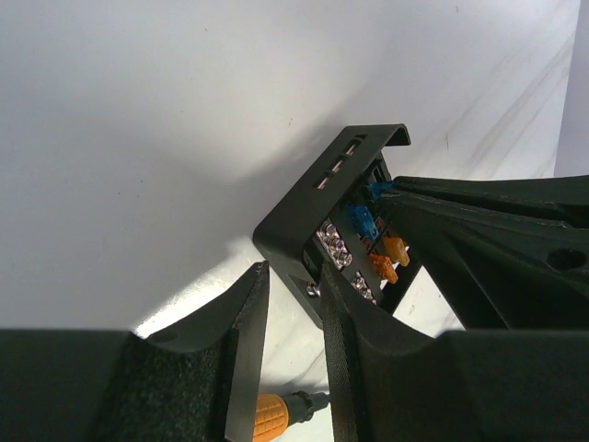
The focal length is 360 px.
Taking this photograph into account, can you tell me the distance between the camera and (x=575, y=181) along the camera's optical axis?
0.121 meters

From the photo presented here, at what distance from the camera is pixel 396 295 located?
196mm

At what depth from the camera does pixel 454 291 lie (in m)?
0.153

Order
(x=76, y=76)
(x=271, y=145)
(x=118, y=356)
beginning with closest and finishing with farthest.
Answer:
(x=118, y=356) < (x=76, y=76) < (x=271, y=145)

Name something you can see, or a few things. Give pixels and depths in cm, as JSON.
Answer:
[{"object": "fuse box", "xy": [304, 207], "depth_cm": 15.7}]

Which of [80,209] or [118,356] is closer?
[118,356]

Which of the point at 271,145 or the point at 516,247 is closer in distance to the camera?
the point at 516,247

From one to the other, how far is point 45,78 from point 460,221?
0.141m

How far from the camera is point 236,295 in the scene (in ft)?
0.341

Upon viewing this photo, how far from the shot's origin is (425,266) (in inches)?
6.26

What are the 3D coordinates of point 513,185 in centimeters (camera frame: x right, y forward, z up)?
(8.1, 13.3, 1.4)

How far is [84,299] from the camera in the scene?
4.71 inches

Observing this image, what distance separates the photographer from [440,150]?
26.8cm

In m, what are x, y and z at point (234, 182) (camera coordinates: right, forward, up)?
(-0.025, 0.151, 0.017)

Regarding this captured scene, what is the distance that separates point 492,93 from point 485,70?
0.028m

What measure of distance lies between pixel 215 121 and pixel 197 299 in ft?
0.238

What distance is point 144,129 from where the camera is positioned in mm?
123

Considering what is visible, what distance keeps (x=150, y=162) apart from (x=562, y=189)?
14.3 cm
